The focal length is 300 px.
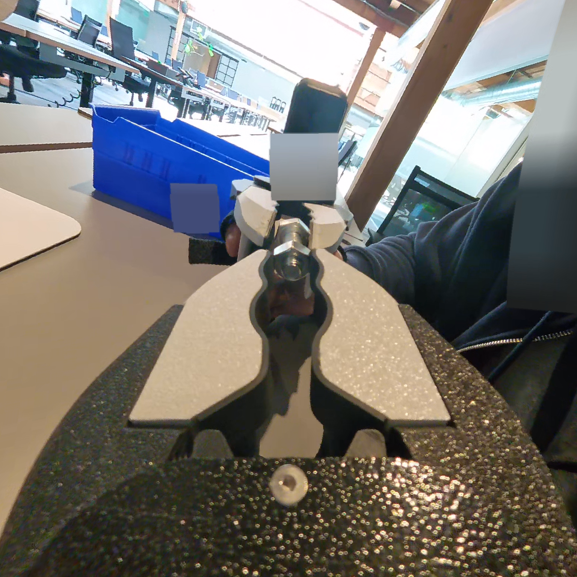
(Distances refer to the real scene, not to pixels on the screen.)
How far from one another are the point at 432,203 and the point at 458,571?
6.192 ft

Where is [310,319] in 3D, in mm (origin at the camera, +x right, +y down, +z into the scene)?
(26, 36, 356)

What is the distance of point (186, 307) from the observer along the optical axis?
9.3 centimetres

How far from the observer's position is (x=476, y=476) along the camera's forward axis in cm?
5.4

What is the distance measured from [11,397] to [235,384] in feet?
0.554

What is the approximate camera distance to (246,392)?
69 millimetres

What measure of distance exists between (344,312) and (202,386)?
0.044m

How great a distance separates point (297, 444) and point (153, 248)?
0.844 ft

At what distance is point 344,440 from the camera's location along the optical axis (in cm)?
7.4

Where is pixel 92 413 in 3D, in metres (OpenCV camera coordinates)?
(-0.041, 0.026, 0.065)

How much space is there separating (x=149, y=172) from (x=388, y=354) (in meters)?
0.408

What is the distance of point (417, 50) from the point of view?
4.795 meters

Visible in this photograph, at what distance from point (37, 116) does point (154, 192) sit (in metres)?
0.375

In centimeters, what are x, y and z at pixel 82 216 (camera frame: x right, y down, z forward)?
(-23.0, -8.0, 33.9)

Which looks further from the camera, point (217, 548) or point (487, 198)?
point (487, 198)

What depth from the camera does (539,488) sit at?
0.053 metres

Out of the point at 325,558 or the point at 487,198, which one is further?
the point at 487,198

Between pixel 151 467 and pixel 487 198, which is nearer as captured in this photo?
pixel 151 467

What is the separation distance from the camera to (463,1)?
137.8 centimetres

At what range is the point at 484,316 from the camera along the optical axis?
329mm

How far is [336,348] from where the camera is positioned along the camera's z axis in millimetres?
79
